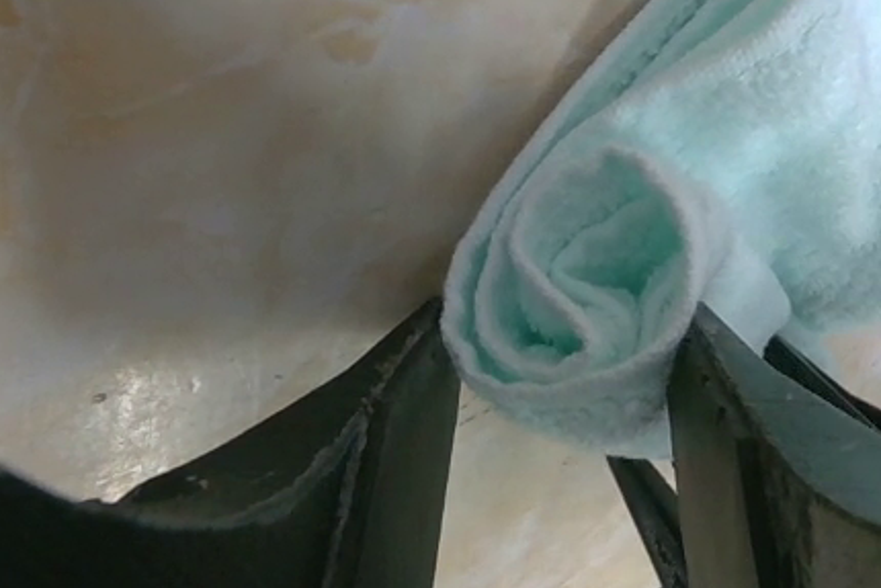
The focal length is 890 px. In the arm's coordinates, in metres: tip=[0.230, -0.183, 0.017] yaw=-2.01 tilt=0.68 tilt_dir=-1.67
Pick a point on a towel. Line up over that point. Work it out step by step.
Towel: pixel (773, 171)
Going straight down, the gripper lands at: (555, 317)
Offset right in the picture: about 0.046 m
Offset up in the picture: about 0.013 m
Picture right, in the arm's axes = (cos(yaw), sin(yaw)) = (cos(-2.01), sin(-2.01)) = (-0.425, -0.905)
Picture up, in the arm's axes = (-sin(yaw), cos(yaw)) = (0.905, -0.425)
Move = offset right * picture right + offset up * picture up = 0.046 * (-0.425, -0.905) + 0.013 * (0.905, -0.425) = (-0.008, -0.047) m
Target = tip + move = (0.230, -0.183) + (-0.008, -0.047) = (0.222, -0.230) m
Length of the move = sqrt((-0.008)^2 + (-0.047)^2) = 0.048 m
Lined up to begin with (within 0.02 m)? 0.048 >= 0.02, so no
